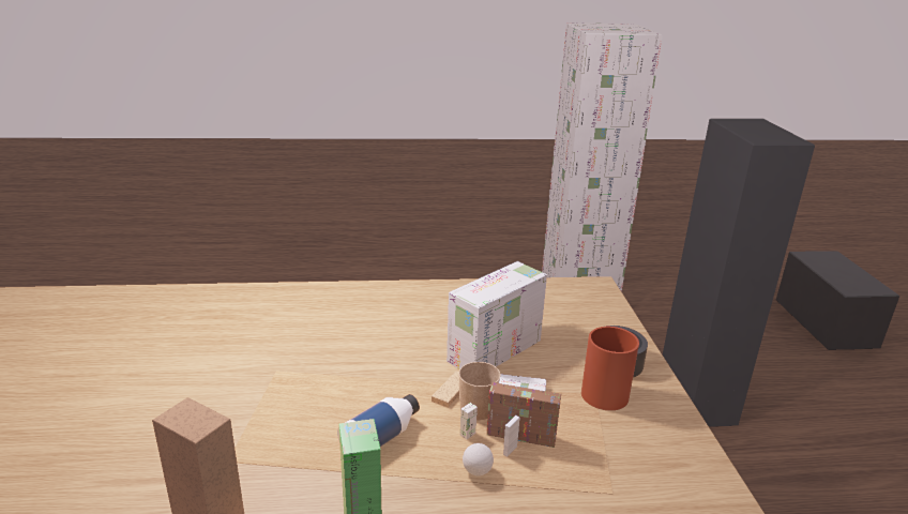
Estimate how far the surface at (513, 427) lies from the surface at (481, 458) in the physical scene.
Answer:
7.1 cm
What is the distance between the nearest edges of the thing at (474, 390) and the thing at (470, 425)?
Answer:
2.1 cm
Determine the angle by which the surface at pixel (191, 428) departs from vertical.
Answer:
90°
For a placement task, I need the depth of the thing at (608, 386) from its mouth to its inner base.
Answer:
10.4 cm
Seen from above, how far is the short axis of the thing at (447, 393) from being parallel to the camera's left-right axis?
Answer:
29°
